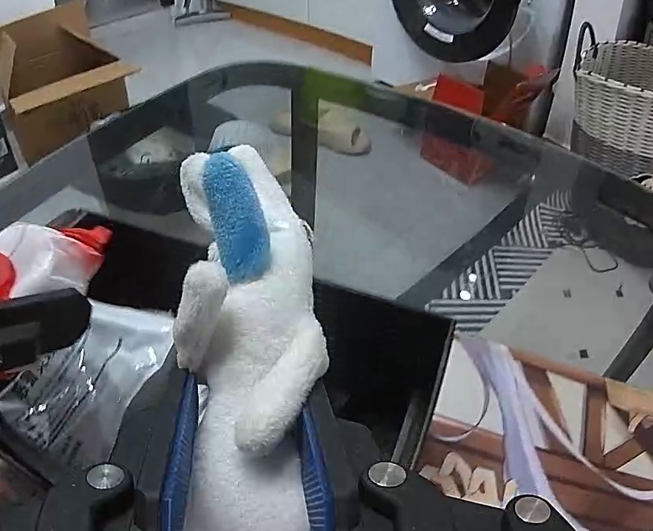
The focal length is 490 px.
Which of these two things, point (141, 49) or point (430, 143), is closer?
point (430, 143)

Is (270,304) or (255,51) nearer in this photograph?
(270,304)

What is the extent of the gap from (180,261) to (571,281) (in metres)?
0.31

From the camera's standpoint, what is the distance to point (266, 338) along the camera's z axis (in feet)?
0.36

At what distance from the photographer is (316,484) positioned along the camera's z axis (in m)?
0.08

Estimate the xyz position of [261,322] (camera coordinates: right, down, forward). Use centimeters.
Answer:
(-1.5, 1.3, 11.2)

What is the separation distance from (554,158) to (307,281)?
0.40 meters

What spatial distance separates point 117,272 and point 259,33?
199.2 cm

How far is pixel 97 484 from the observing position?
70mm

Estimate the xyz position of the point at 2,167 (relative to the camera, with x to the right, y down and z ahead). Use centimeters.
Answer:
(-85.3, -26.8, 106.4)

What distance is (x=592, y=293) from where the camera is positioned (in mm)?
352

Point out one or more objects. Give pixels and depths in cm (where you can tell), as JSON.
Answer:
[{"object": "clear bag", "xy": [79, 383]}, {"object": "white plush rabbit", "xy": [253, 320], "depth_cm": 11.2}, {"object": "packet", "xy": [31, 265], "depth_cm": 12.8}]

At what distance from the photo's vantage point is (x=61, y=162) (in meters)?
0.39

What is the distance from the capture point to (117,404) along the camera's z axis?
0.545ft

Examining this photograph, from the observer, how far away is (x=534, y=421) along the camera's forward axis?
8.89 inches

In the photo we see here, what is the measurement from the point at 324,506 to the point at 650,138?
3.347 feet

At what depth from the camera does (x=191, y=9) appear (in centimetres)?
204.4

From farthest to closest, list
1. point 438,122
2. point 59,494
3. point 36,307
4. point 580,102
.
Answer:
point 580,102 > point 438,122 > point 36,307 > point 59,494
